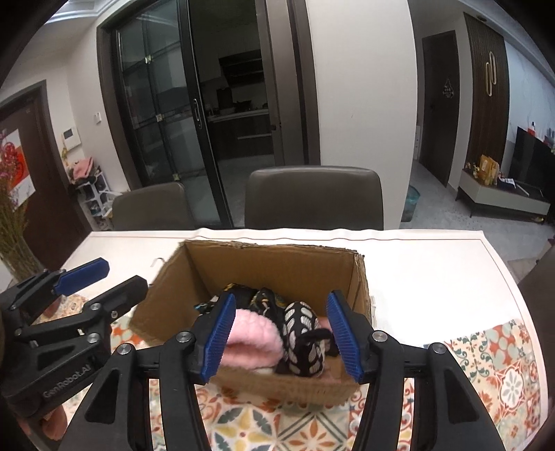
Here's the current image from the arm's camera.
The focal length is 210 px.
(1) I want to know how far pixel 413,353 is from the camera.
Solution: That's 6.9 cm.
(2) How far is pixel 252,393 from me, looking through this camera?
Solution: That's 23.0 cm.
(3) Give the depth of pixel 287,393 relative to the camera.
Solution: Looks like 17.0 cm.
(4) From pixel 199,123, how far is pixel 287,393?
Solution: Estimated: 147.7 cm.
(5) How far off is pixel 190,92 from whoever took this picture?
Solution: 105.2 cm, roughly.
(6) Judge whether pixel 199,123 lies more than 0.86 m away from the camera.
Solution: Yes.
